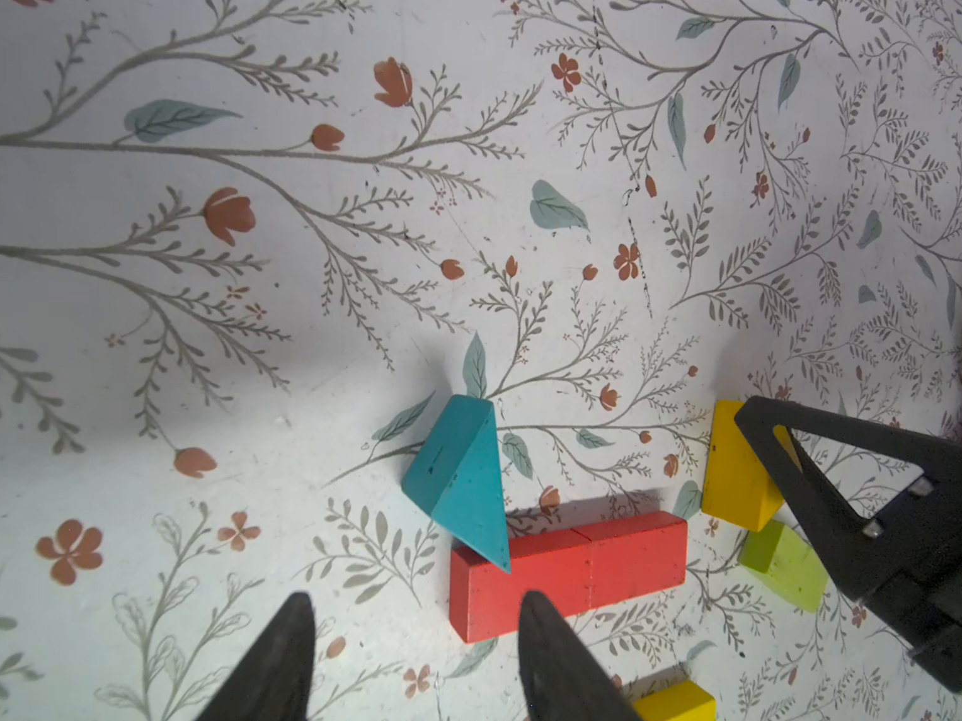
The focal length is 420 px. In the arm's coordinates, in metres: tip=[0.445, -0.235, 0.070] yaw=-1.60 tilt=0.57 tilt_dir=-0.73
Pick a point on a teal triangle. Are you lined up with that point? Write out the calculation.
Teal triangle: pixel (459, 476)
Going straight down, the gripper lands at: (356, 515)
Gap right in the picture ≈ 0.026 m
Gap up in the picture ≈ 0.018 m
Picture right, in the arm's axes = (cos(yaw), sin(yaw)) = (cos(-1.60), sin(-1.60)) = (-0.029, -1.000)
Picture up, in the arm's axes = (-sin(yaw), cos(yaw)) = (1.000, -0.029)
Move = gap right × picture right + gap up × picture up = 0.026 × (-0.029, -1.000) + 0.018 × (1.000, -0.029) = (0.017, -0.027) m
Goal = tip + move = (0.445, -0.235) + (0.017, -0.027) = (0.462, -0.262) m
Distance to move = √(0.017² + (-0.027)²) = 0.032 m
Lined up (within 0.02 m)? 0.032 ≥ 0.02, so no
